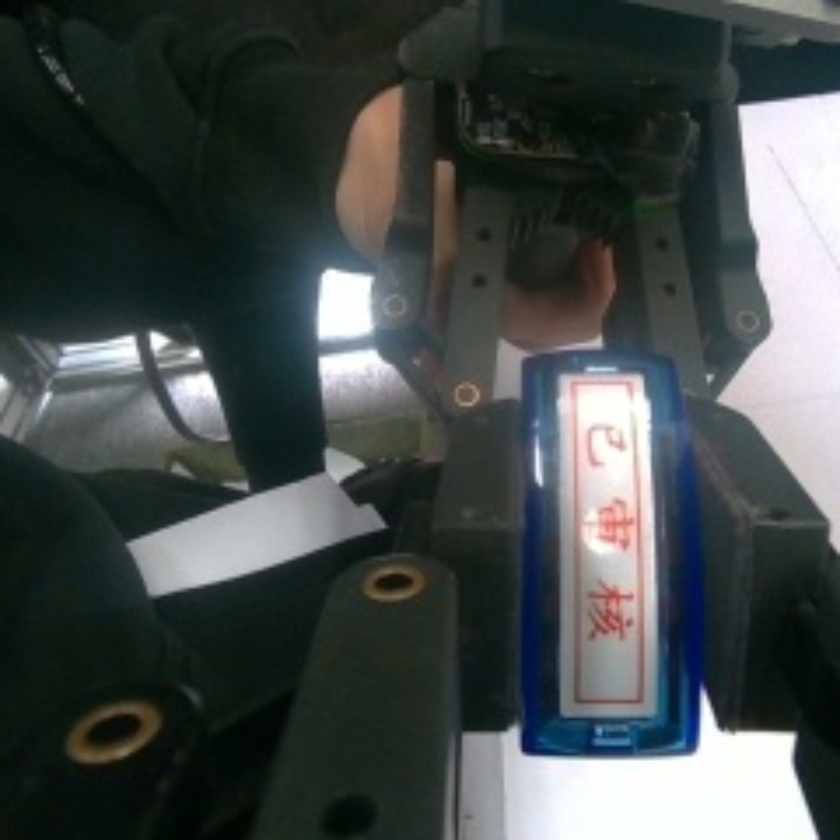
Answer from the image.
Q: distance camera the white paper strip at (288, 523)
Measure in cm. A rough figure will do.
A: 35 cm
